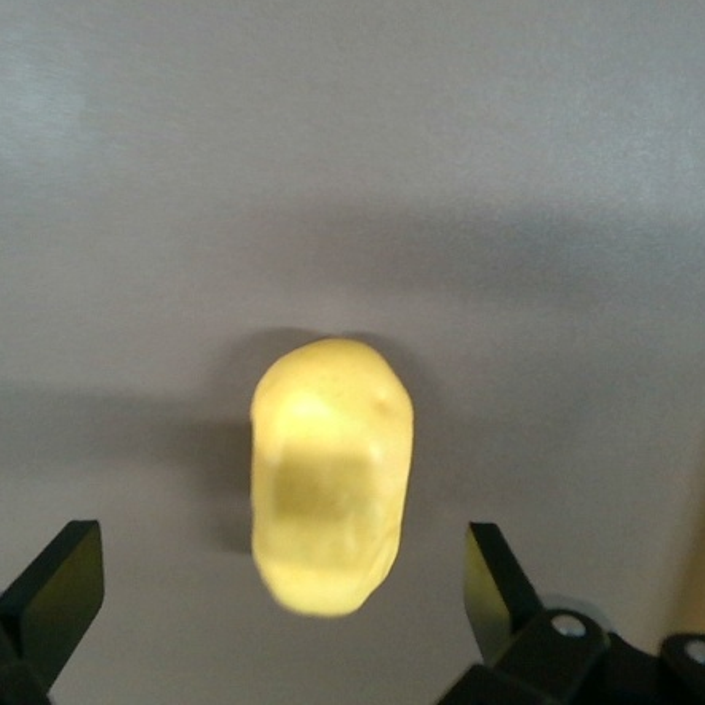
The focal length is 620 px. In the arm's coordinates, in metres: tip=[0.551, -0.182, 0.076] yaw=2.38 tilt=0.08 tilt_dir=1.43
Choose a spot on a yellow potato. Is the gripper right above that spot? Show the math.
Yellow potato: pixel (330, 406)
Where the gripper would land: (285, 521)
Error right in the picture ≈ 0.014 m
Error up in the picture ≈ 0.036 m
Picture right, in the arm's axes = (cos(yaw), sin(yaw)) = (cos(2.38), sin(2.38)) = (-0.724, 0.690)
Picture up, in the arm's axes = (-sin(yaw), cos(yaw)) = (-0.690, -0.724)
Move = error right * picture right + error up * picture up = 0.014 * (-0.724, 0.690) + 0.036 * (-0.690, -0.724) = (-0.035, -0.016) m
Goal = tip + move = (0.551, -0.182) + (-0.035, -0.016) = (0.516, -0.198) m
Distance to move = sqrt((-0.035)^2 + (-0.016)^2) = 0.038 m
Lined up (within 0.02 m)? 0.038 >= 0.02, so no
